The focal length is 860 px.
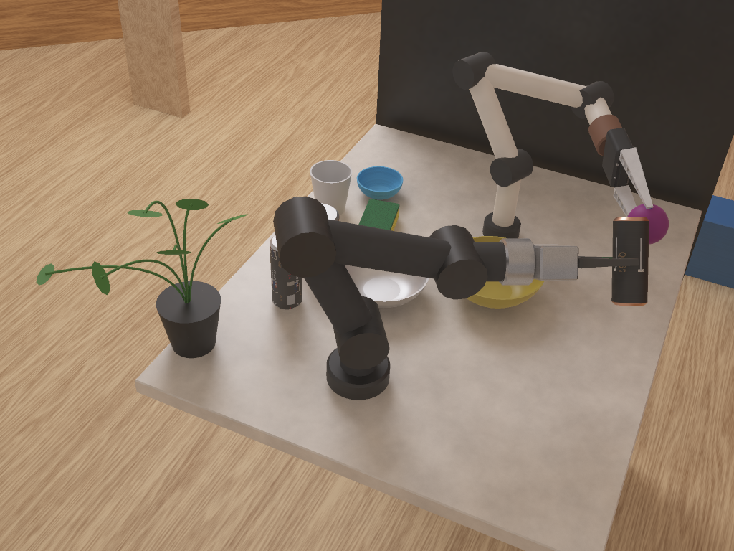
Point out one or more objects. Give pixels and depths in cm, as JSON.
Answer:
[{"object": "cup", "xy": [331, 190], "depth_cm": 166.8}, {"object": "bowl", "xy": [379, 182], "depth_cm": 180.8}]

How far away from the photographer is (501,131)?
5.139ft

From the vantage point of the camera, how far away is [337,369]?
1350 mm

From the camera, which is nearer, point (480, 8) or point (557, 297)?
point (557, 297)

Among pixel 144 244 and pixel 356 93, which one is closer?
pixel 144 244

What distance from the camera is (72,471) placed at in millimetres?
2262

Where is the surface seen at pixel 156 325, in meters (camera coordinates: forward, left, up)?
(2.697, 0.658, -0.156)

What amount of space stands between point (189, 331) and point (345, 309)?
0.895 ft

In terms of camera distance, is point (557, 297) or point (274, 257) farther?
point (557, 297)

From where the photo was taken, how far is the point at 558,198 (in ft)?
5.906

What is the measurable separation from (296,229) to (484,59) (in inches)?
24.14

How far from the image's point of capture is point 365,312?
1.278m

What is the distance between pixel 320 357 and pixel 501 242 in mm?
355

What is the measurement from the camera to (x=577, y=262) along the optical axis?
4.130ft

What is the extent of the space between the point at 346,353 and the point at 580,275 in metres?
0.548

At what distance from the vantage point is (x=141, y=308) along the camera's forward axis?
2753 mm

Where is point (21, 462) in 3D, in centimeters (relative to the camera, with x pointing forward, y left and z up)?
(227.7, 91.2, -49.3)

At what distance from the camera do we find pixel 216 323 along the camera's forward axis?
54.57 inches
